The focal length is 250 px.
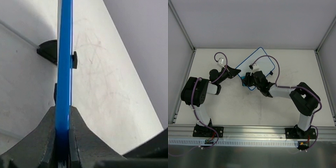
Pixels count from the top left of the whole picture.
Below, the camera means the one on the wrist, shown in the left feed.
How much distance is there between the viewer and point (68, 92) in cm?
11.3

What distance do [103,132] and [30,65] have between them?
18.8cm

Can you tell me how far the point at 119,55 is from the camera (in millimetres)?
708

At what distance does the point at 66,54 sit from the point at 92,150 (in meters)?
0.056

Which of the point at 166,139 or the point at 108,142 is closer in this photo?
the point at 166,139

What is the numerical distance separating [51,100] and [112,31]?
1.467 feet

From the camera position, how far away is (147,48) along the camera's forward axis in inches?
32.10

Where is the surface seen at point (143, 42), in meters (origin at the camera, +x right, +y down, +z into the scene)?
(0.186, -0.132, 0.817)

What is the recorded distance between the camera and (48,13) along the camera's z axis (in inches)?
18.07

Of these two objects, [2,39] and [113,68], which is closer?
[2,39]

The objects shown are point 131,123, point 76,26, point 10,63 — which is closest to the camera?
point 10,63

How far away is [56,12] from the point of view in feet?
1.603

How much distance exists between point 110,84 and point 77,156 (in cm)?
49.7

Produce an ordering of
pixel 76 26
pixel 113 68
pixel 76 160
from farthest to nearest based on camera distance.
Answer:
pixel 113 68 > pixel 76 26 > pixel 76 160

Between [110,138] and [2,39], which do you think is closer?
[2,39]

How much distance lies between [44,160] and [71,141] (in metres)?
0.022

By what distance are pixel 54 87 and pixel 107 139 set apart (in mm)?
147

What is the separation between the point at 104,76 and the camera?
0.562m

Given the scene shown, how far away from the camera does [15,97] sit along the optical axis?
0.982ft

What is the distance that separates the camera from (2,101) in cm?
28.0

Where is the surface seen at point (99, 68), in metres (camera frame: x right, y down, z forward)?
(0.034, -0.033, 0.558)

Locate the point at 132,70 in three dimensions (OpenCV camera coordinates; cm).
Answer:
(14.2, -3.9, 75.6)

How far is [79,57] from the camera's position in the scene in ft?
1.624
